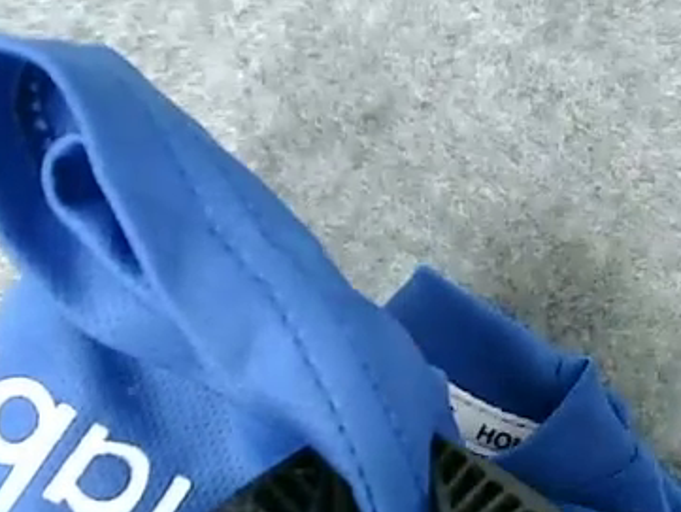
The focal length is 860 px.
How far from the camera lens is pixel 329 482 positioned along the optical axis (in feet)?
0.39

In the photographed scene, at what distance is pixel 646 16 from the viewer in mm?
230

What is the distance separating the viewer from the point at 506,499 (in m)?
0.11

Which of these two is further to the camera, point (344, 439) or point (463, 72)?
point (463, 72)

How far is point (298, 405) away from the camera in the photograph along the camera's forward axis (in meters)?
0.11

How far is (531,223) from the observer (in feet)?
0.71

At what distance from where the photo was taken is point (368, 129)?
0.23m

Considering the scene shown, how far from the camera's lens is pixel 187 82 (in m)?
0.26

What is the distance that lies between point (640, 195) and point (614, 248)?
16mm

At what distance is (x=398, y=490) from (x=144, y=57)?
0.19m

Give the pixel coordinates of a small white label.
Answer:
(495, 427)

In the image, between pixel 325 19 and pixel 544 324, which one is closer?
pixel 544 324

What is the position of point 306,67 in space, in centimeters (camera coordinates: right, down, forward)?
(-0.9, -5.3, 24.7)

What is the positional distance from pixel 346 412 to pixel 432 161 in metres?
0.13

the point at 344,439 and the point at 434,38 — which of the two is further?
the point at 434,38

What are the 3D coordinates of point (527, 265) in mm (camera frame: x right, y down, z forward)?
(47, 2, 212)

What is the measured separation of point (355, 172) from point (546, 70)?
58 millimetres

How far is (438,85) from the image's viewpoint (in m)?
0.23
